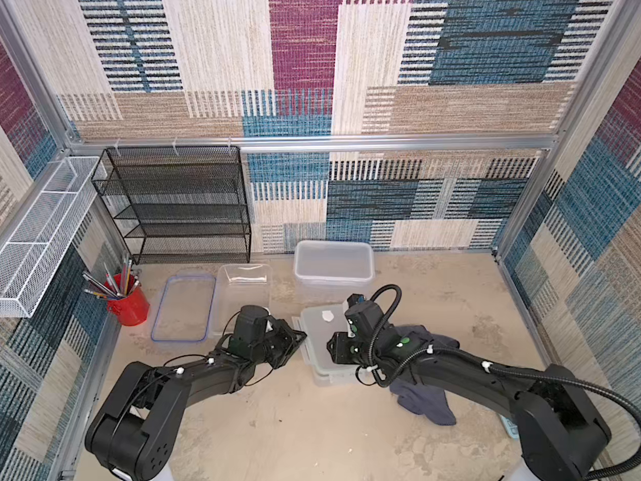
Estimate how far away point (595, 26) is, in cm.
78.6
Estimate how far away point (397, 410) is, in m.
0.92
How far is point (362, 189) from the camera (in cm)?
109.1
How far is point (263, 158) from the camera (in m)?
1.01
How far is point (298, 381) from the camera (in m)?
0.97
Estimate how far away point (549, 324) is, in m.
1.04
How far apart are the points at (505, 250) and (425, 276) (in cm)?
29.1
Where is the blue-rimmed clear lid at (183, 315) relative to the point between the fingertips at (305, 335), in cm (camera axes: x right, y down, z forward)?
-34.6, -3.8, 17.9
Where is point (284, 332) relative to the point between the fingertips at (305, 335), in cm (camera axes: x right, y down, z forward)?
-4.6, -1.6, -9.6
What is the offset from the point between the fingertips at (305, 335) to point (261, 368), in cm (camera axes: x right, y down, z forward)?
-9.3, 5.8, -11.2
